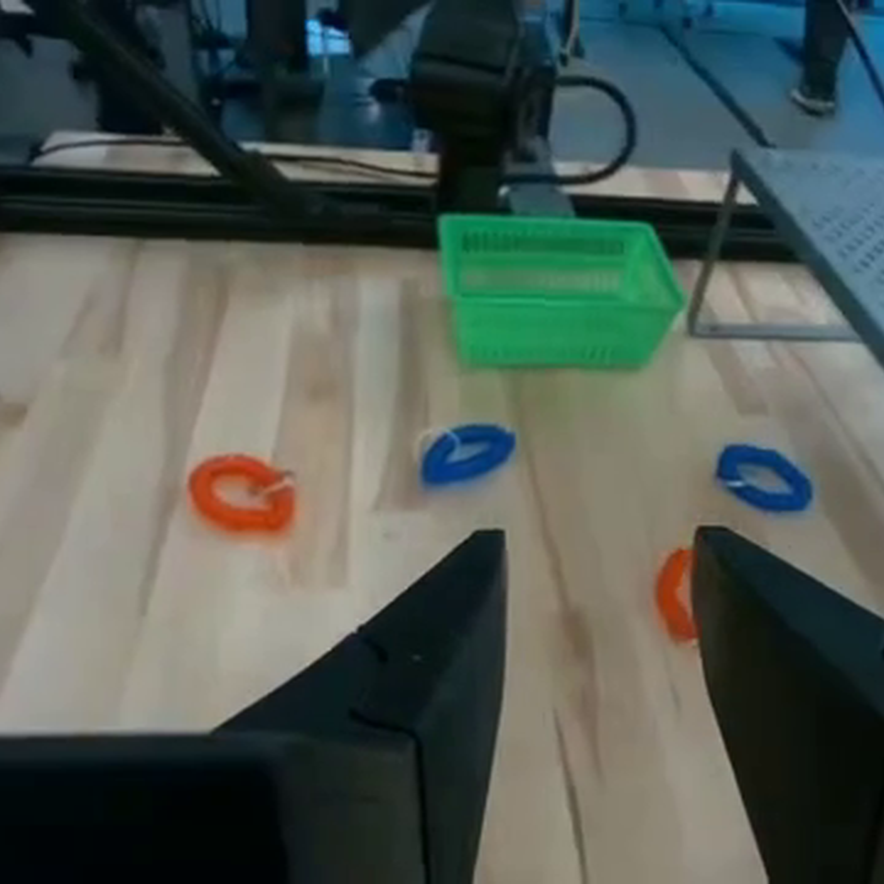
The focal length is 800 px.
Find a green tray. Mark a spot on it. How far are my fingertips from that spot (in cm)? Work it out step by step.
Where the fingertips would meet: pixel (620, 578), depth: about 10.9 cm
Green tray: pixel (563, 271), depth: about 59.3 cm
Forward = object depth - fingertip depth = 59.3 - 10.9 = 48.4 cm
Right of the fingertips: about 0.5 cm
Down from the fingertips: about -14.4 cm
Total distance = sqrt(forward^2 + right^2 + down^2) = sqrt(48.4^2 + 0.5^2 + (-14.4)^2) = 50.5 cm
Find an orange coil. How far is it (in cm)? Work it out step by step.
Location: (232, 467)
Edges: (190, 493), (293, 493)
Size in pixels = 293 - 190 = 103 px
True size: about 5.0 cm
Depth = focal length * true size / size in pixels = 800 * 5.0 / 103 = 38.8 cm
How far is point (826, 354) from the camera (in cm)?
58.8
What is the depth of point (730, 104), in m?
3.51
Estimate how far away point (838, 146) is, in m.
3.32
